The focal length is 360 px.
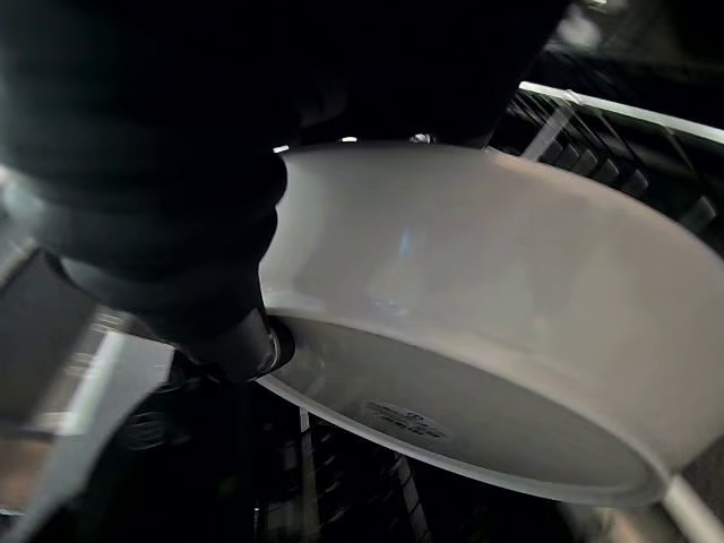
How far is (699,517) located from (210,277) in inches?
13.75

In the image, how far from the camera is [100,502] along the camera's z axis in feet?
0.354

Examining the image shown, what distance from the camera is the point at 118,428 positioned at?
129mm

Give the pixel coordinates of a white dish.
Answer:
[475, 306]

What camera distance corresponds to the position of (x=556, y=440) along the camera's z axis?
127 millimetres

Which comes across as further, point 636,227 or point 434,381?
point 434,381

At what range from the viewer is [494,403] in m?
0.126

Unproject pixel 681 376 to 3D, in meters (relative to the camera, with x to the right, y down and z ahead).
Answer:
(0.079, 0.020, 0.083)

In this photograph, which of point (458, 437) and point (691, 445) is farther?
point (458, 437)

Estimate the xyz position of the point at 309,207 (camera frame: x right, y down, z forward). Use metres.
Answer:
(-0.009, -0.021, 0.090)

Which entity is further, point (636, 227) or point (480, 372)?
point (480, 372)

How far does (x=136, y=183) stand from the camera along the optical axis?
0.046 metres

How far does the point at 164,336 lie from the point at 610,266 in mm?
98

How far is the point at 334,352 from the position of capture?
0.479ft

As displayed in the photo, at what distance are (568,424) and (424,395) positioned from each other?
0.050 metres

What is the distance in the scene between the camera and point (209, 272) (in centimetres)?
6.2

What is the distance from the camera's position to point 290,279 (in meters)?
0.092

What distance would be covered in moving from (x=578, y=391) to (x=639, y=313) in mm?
22
